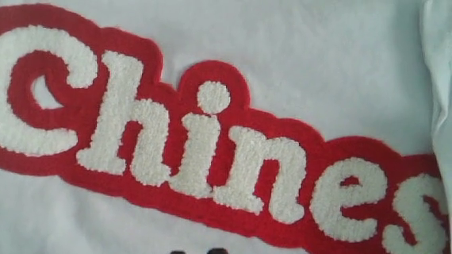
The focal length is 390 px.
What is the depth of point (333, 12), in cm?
21.0
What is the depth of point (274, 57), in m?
0.211
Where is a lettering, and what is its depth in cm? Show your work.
Location: (207, 152)
Endpoints: (194, 220), (237, 70)
Size in the image = √((237 - 194)² + (220 - 70)²) = 156 px
Actual size ≈ 8.4 cm
Depth = focal length × actual size / size in the image = 390 × 8.4 / 156 = 21.0 cm
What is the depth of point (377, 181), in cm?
20.6
